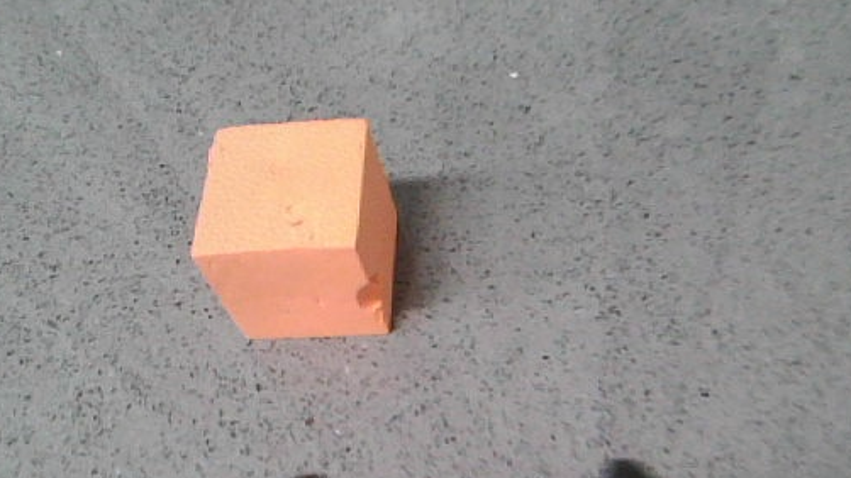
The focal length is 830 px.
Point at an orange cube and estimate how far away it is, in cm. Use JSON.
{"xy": [299, 219], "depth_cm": 29.2}
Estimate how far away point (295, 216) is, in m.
0.293
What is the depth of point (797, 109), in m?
0.370
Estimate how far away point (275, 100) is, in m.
0.413
